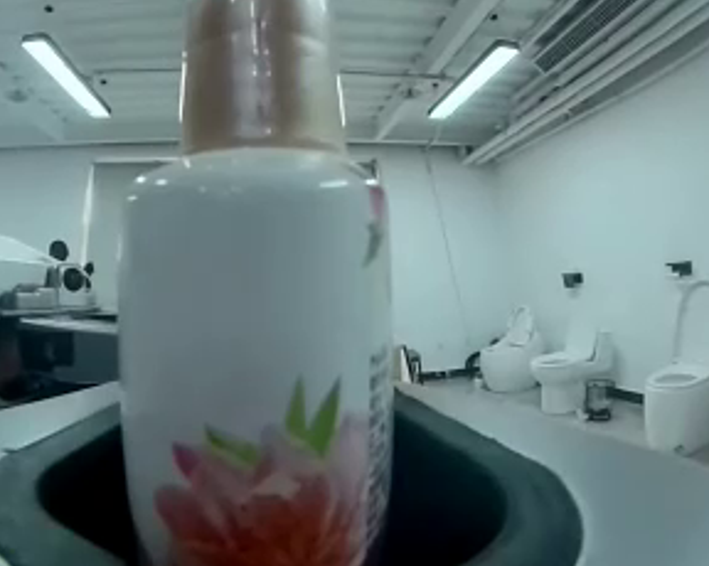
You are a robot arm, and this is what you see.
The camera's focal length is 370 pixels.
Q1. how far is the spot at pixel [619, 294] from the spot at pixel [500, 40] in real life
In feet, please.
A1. Around 8.3 feet, point to point.

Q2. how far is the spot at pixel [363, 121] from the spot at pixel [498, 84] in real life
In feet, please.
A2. Around 5.4 feet, point to point.

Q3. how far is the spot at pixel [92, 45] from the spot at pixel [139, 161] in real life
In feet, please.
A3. Around 6.6 feet, point to point.

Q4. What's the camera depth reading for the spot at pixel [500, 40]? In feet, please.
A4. It's roughly 7.6 feet from the lens.

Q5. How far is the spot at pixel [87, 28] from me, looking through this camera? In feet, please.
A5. Roughly 6.4 feet from the viewpoint.

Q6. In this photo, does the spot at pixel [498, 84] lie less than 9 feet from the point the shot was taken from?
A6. no

